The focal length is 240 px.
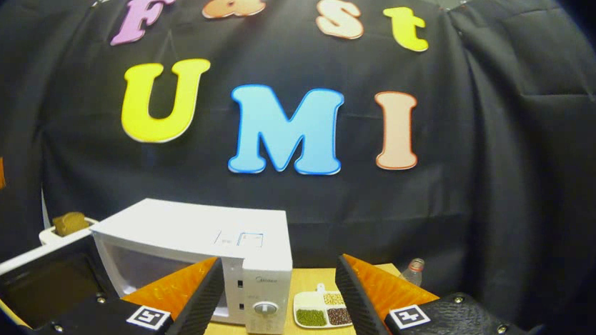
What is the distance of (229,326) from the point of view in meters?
0.374

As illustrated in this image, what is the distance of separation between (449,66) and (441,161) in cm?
45.5

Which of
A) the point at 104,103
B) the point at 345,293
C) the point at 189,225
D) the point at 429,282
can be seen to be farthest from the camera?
the point at 429,282

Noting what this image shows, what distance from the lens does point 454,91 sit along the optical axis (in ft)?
2.298

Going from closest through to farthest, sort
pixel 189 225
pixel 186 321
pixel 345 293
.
pixel 186 321 < pixel 345 293 < pixel 189 225

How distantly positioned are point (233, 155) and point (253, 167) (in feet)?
0.232

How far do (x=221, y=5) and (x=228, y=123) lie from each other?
1.750 ft

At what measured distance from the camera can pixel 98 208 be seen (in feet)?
1.874

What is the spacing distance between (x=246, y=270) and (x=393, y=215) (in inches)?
21.89

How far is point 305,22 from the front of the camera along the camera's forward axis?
2.095 ft

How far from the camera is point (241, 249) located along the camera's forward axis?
0.357 meters

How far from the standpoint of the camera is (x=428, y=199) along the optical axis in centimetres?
71.0

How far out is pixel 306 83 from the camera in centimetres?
65.0

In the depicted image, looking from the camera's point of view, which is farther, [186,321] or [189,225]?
[189,225]

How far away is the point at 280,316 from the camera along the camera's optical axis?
0.340 meters

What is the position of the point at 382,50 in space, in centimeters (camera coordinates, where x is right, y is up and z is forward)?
(31.1, 46.8, 67.3)

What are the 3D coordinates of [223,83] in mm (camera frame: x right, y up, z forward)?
(-221, 287, 619)

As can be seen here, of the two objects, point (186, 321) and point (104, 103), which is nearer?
point (186, 321)

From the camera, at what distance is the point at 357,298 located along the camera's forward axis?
9.9 cm

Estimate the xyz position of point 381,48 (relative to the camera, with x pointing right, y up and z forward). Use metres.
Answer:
(0.306, 0.474, 0.672)

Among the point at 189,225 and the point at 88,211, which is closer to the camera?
the point at 189,225

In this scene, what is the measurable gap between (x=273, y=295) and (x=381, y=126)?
0.611 metres

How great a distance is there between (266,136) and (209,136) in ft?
0.555
